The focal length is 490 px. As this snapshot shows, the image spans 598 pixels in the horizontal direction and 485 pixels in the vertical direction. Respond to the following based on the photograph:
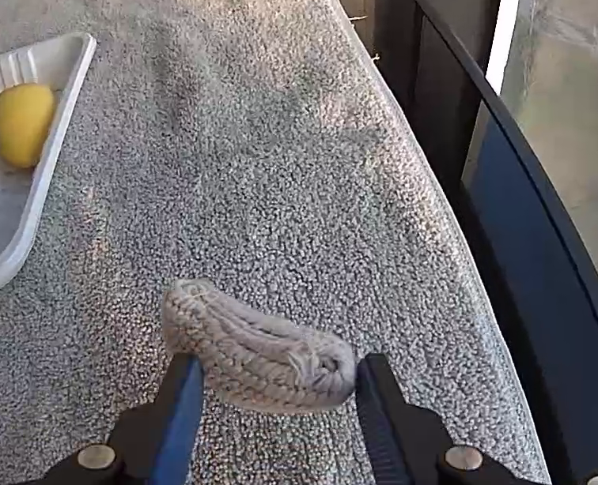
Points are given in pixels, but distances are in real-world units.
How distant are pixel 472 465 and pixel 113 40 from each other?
346 mm

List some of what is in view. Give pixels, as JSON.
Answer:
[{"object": "folded woven rope coaster", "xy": [257, 356]}]

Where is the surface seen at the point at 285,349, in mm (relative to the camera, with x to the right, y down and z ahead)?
(-3, 26, 116)

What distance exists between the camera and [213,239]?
198 millimetres

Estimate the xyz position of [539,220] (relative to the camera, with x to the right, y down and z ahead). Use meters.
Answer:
(0.110, -0.010, 0.202)

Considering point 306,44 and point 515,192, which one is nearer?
point 515,192

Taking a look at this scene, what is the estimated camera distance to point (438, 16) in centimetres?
31.6

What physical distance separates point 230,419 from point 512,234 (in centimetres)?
13.9

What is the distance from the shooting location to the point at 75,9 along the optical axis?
36.4 centimetres

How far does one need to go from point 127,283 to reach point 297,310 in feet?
0.230

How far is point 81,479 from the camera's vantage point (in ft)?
0.221

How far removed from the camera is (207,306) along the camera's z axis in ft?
0.410

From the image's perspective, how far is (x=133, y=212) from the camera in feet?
0.692

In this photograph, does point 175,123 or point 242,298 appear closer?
point 242,298

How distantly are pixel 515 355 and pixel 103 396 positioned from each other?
5.94 inches

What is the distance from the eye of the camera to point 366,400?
0.336ft

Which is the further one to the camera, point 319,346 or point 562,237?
point 562,237

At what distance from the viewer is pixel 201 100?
0.814 ft
